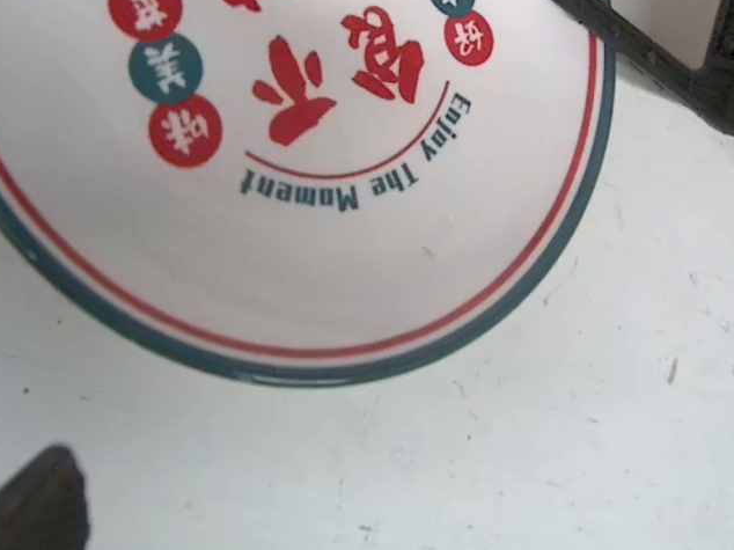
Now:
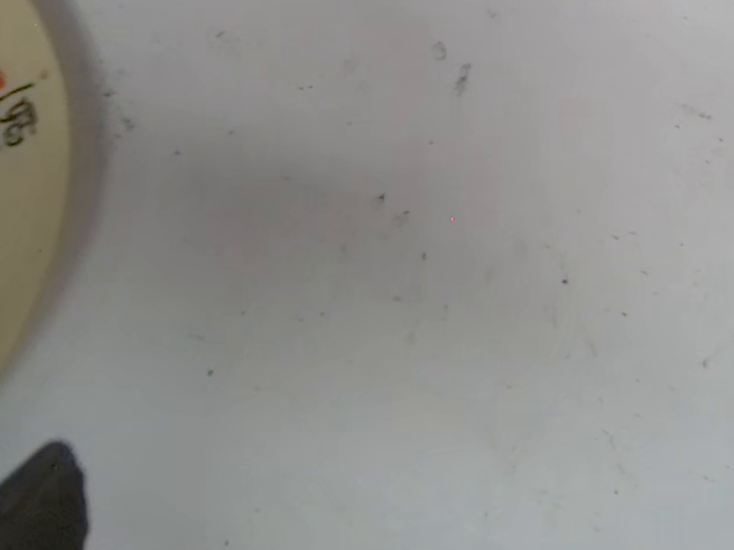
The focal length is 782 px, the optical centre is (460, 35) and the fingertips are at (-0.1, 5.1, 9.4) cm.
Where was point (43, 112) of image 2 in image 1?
out of view
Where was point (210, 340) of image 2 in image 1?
[22, 356]
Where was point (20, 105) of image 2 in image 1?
out of view
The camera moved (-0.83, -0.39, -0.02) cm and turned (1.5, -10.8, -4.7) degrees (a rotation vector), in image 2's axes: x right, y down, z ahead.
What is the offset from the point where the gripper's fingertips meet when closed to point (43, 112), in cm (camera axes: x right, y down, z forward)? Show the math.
In image 1: out of view, so can't triangulate
Depth ≈ 18.1 cm
Right of the camera = (x − centre x) × depth / focal length = (43 − 460) × 18.1 / 782 = -9.7 cm
Down from the camera = (y − centre y) × depth / focal length = (112 − 35) × 18.1 / 782 = 1.8 cm
From the fingertips = (right, down, depth) − fingertips = (-9.7, 1.8, 18.1) − (-0.1, 5.1, 9.4) = (-9.6, -3.3, 8.7) cm
Would closing now pinch that exact spot? no
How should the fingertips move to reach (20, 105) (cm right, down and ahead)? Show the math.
In image 1: out of view, so can't triangulate
Depth ≈ 18.4 cm
Right of the camera = (x − centre x) × depth / focal length = (20 − 460) × 18.4 / 782 = -10.4 cm
Down from the camera = (y − centre y) × depth / focal length = (105 − 35) × 18.4 / 782 = 1.6 cm
From the fingertips = (right, down, depth) − fingertips = (-10.4, 1.6, 18.4) − (-0.1, 5.1, 9.4) = (-10.3, -3.5, 9.0) cm
Would closing now pinch that exact spot? no
